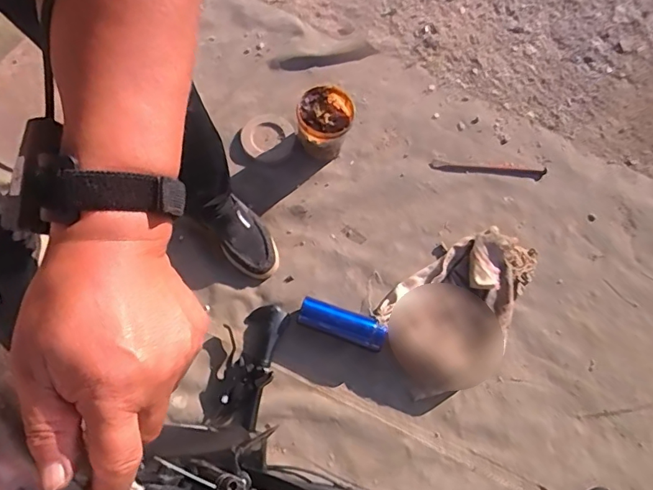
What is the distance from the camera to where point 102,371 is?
234mm

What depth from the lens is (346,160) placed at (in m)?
1.13

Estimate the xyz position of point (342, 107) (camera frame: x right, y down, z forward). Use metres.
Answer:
(0.035, -0.298, 1.043)

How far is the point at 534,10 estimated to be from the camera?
1372mm

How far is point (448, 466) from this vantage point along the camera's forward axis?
900 mm

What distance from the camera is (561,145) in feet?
3.86

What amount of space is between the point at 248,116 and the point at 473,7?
2.452 feet

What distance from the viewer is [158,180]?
0.892 ft

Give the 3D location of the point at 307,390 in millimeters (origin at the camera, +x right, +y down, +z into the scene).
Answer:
(-37, 283, 933)

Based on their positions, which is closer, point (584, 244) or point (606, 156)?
point (584, 244)

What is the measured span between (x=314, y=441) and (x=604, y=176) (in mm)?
887

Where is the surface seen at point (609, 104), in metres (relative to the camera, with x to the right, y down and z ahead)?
(0.725, -0.361, 1.216)

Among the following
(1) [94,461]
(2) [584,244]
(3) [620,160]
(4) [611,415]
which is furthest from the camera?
(3) [620,160]

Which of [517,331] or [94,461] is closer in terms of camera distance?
[94,461]

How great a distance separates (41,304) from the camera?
24.3 centimetres

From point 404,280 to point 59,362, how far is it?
82.2cm

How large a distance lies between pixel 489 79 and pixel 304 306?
786 mm

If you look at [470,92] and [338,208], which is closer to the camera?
[338,208]

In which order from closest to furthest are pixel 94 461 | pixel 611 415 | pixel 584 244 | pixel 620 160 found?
pixel 94 461 < pixel 611 415 < pixel 584 244 < pixel 620 160

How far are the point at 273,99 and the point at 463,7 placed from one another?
2.085 feet

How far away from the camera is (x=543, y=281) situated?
3.356ft

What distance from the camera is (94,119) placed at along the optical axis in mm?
256

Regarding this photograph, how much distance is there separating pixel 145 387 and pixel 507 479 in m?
0.85
